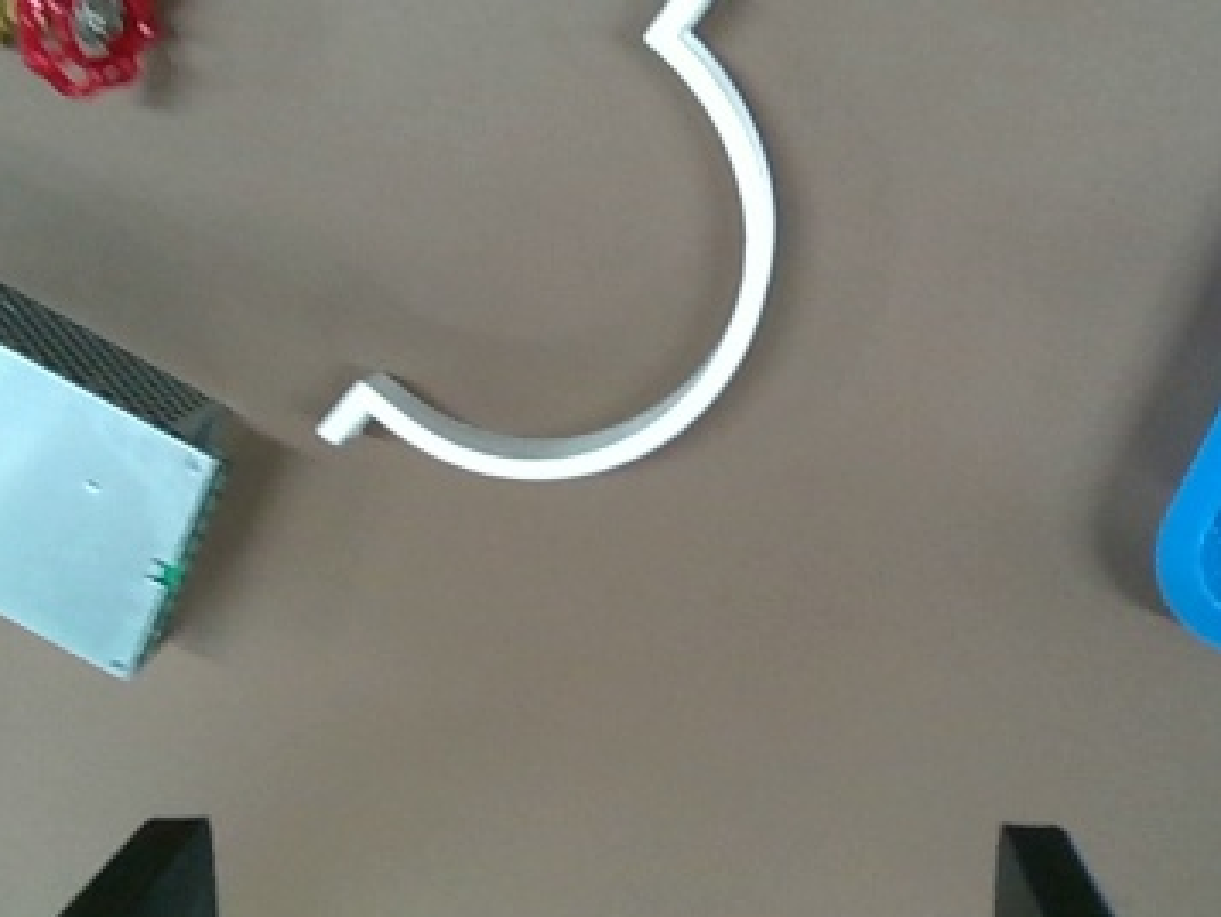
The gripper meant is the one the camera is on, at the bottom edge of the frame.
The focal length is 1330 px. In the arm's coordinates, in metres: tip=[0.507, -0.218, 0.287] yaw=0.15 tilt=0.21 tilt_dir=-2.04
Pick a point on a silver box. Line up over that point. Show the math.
Silver box: pixel (18, 463)
Where the gripper would land: (764, 353)
Error right in the picture: about -0.254 m
Error up in the picture: about -0.033 m
Picture right, in the arm's axes = (cos(yaw), sin(yaw)) = (cos(0.15), sin(0.15)) = (0.989, 0.149)
Picture up, in the arm's axes = (-sin(yaw), cos(yaw)) = (-0.149, 0.989)
Move = error right * picture right + error up * picture up = -0.254 * (0.989, 0.149) + (-0.033) * (-0.149, 0.989) = (-0.246, -0.070) m
Target = tip + move = (0.507, -0.218) + (-0.246, -0.070) = (0.261, -0.288) m
Distance to move = sqrt((-0.246)^2 + (-0.070)^2) = 0.256 m
Already lined up (within 0.02 m)? 0.256 >= 0.02, so no
